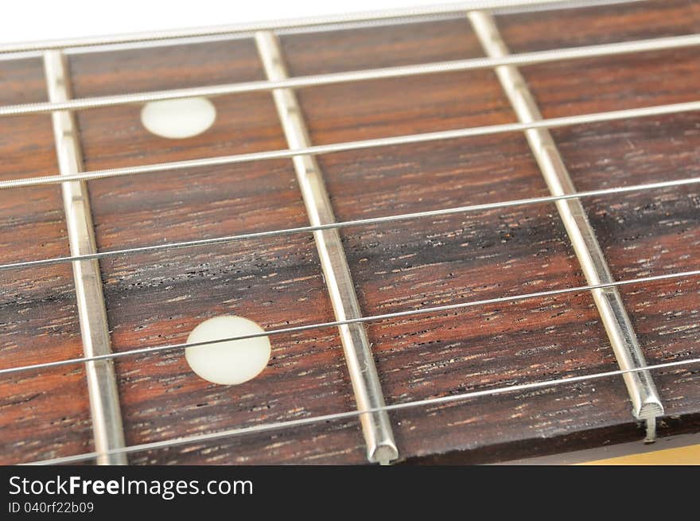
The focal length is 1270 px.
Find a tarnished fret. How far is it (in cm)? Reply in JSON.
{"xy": [332, 263], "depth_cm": 10.2}
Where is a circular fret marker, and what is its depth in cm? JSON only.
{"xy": [227, 351], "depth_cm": 9.9}
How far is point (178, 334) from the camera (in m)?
0.099
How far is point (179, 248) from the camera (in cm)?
10.3
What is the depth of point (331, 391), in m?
0.098
